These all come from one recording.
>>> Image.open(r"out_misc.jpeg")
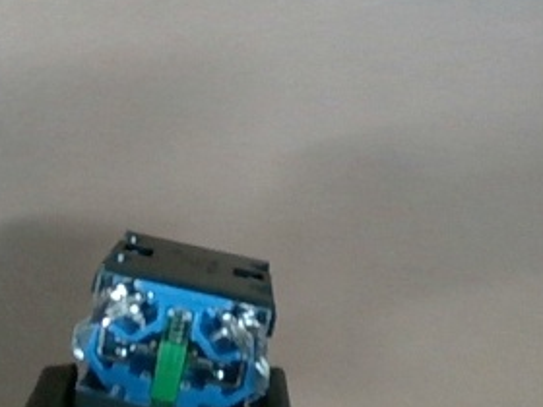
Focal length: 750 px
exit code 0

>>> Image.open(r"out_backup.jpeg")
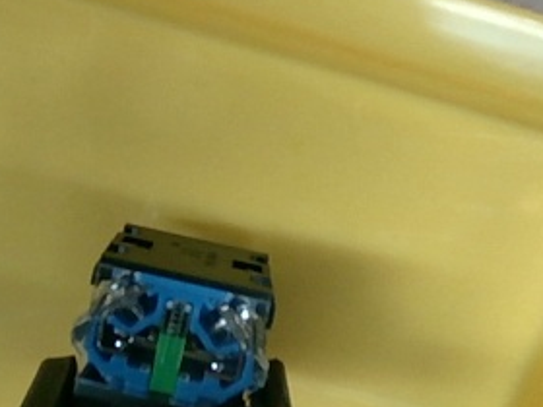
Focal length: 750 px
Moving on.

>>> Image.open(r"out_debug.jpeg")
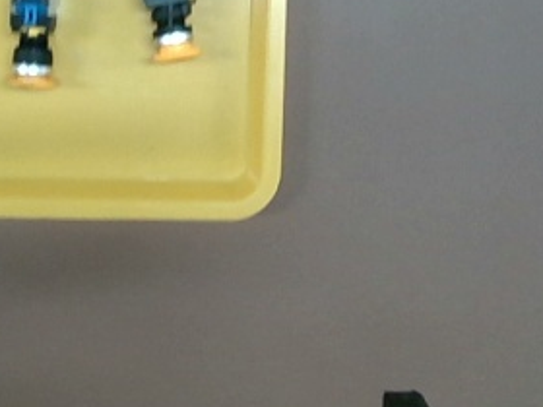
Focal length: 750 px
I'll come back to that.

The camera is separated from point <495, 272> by twenty-four inches.
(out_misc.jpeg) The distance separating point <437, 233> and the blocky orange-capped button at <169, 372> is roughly five inches.
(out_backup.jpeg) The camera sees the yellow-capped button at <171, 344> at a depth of five inches.
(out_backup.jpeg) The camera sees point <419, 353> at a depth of seven inches.
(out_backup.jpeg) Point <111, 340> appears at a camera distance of five inches.
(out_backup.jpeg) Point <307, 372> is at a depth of seven inches.
